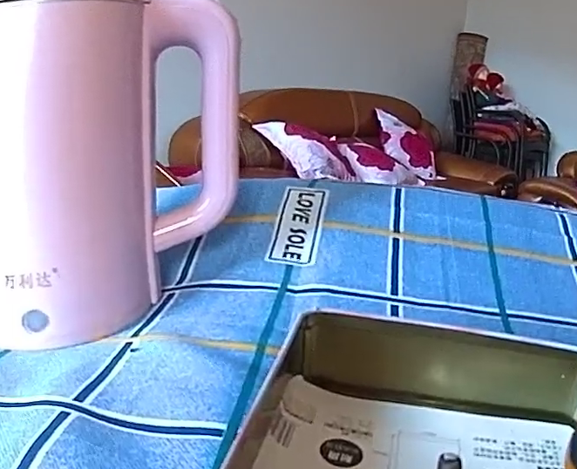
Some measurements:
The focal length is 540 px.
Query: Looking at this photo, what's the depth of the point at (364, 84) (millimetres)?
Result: It's 3569 mm away.
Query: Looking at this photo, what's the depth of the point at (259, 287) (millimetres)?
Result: It's 371 mm away.
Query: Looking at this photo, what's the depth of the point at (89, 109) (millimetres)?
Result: It's 284 mm away.
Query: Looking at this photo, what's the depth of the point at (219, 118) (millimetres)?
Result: It's 334 mm away.
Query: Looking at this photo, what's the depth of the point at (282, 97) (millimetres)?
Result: It's 2820 mm away.
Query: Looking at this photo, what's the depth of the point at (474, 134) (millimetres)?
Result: It's 3892 mm away.
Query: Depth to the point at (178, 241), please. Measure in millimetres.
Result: It's roughly 351 mm from the lens.
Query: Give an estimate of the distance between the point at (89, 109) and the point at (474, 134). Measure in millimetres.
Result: Somewhere around 3978 mm.
